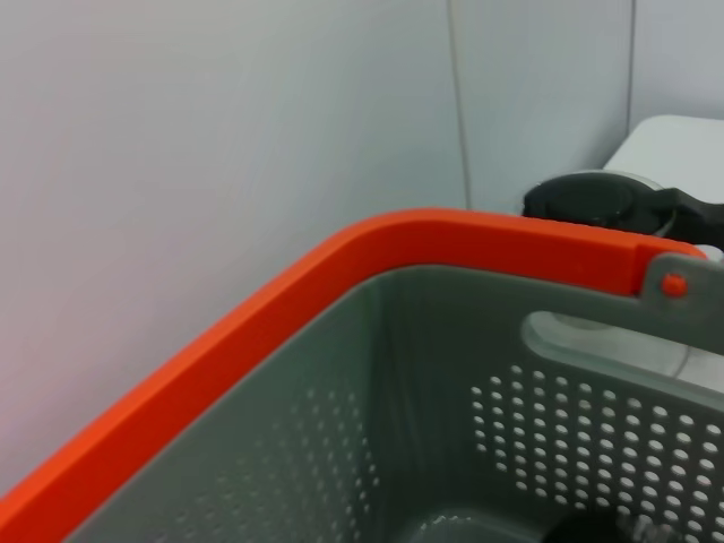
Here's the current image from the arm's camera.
Which is nearer to us in this shot, point (444, 507) or point (189, 350)?
Answer:
point (189, 350)
Determine the distance from the orange-red handle at (341, 273) to point (634, 494). Report lengths in inches. No need to be exact.
Answer:
7 inches
quick q: point (396, 326) under 20 inches from the cam?
Answer:
yes
how about the orange-red handle at (341, 273), is it farther than 4.8 inches from the camera
Answer:
yes
Point (666, 97) farther than point (634, 494) by? Report lengths in inches. No need to be exact.
Answer:
16 inches
Quick one: how much further out is point (630, 41) than point (341, 309)? Report lengths in inches. No need to be exact.
Answer:
16 inches
how far is it point (341, 309) to point (189, 350)
Report lengths in inches. No need to be exact.
Answer:
3 inches
